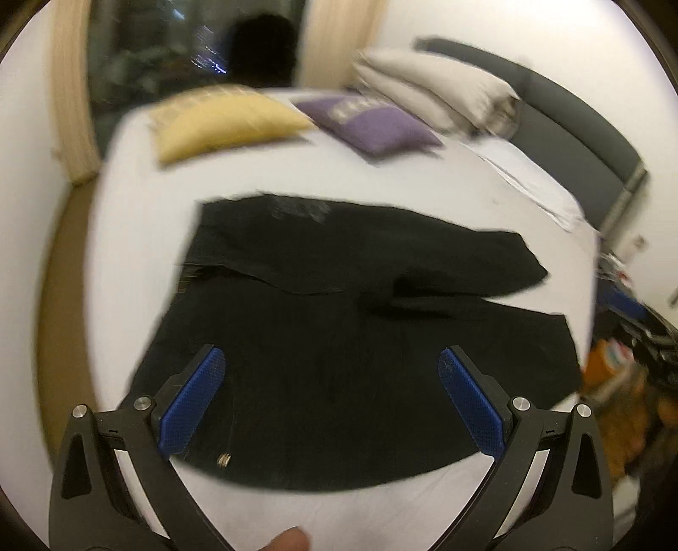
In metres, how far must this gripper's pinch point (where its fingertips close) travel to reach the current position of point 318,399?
0.120

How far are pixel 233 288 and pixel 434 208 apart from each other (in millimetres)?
478

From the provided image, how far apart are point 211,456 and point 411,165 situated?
0.798 m

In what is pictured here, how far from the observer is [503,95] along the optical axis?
2.973 feet

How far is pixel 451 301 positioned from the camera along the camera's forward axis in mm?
342

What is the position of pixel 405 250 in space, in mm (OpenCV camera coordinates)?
(111, -34, 381)

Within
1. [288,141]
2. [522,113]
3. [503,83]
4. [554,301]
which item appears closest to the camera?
[554,301]

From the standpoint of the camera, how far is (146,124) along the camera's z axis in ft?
2.174

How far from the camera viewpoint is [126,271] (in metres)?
0.296

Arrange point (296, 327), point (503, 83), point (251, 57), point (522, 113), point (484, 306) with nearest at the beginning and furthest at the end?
point (296, 327)
point (484, 306)
point (503, 83)
point (522, 113)
point (251, 57)

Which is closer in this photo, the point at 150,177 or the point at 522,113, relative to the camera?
the point at 150,177

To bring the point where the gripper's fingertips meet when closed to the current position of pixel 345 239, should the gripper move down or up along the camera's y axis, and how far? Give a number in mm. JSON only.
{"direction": "up", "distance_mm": 82}

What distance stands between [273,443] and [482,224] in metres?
0.633

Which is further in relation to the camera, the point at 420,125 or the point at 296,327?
the point at 420,125

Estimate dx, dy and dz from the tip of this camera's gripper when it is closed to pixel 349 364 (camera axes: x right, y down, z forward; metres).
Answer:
(0.018, 0.056, 0.116)

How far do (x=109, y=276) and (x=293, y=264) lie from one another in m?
0.284

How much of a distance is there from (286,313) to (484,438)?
0.750ft

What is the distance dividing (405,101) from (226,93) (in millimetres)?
1082

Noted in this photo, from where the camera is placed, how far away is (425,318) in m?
0.308

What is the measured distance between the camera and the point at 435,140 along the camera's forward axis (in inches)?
30.47

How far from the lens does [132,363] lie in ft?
0.732

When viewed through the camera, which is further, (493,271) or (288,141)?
(288,141)

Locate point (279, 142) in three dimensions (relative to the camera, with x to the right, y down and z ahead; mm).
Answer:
(-142, -355, 641)

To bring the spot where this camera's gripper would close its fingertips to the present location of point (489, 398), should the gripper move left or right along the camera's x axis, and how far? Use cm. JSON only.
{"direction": "right", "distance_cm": 5.4}

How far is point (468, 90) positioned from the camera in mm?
912

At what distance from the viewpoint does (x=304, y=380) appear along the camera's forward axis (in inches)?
8.92

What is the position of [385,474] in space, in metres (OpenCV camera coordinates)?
(0.050, 0.189, 0.187)
